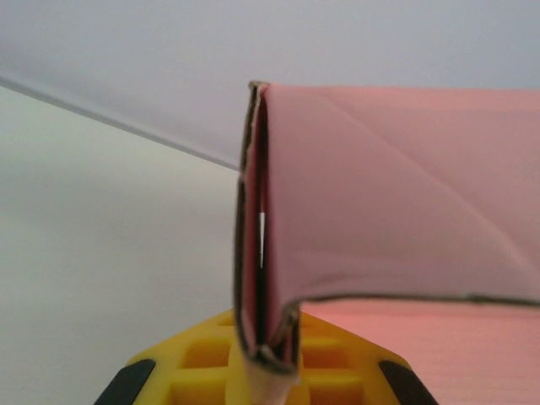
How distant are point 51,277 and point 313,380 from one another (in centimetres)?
26.6

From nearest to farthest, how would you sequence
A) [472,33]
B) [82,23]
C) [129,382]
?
[129,382]
[82,23]
[472,33]

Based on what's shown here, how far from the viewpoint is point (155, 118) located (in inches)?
18.25

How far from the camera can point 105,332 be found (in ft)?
0.82

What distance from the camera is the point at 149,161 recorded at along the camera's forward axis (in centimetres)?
41.5

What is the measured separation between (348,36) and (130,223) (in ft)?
1.15

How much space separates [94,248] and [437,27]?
0.49 meters

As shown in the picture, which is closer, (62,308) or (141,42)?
(62,308)

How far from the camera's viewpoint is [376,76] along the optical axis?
477mm

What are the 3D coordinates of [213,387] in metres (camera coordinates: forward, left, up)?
(0.058, 0.010, -0.033)

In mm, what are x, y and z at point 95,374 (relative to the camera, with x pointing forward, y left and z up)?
(228, 120, -119)

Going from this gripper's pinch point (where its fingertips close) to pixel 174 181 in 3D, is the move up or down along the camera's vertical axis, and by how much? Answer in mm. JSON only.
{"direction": "up", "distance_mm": 60}

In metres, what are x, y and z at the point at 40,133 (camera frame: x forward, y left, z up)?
(0.348, 0.242, 0.073)

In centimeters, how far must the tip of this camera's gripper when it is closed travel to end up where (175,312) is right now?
22.5

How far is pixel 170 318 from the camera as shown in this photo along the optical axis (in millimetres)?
286

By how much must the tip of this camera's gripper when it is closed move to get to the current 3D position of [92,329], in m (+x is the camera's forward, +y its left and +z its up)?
(0.153, 0.133, -0.061)

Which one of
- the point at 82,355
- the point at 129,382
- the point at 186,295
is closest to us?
the point at 129,382

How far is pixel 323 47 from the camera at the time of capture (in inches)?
17.02

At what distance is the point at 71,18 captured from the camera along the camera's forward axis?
0.36 m

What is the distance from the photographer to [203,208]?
408 mm

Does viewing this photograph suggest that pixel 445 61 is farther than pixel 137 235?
Yes

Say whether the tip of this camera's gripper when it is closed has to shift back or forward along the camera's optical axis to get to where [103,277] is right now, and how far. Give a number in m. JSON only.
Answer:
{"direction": "forward", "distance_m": 0.186}

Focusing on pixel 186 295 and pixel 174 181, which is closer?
pixel 186 295

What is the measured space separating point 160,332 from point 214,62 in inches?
12.78

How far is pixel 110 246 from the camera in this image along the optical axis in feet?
0.99

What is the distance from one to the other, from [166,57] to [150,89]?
4.9 cm
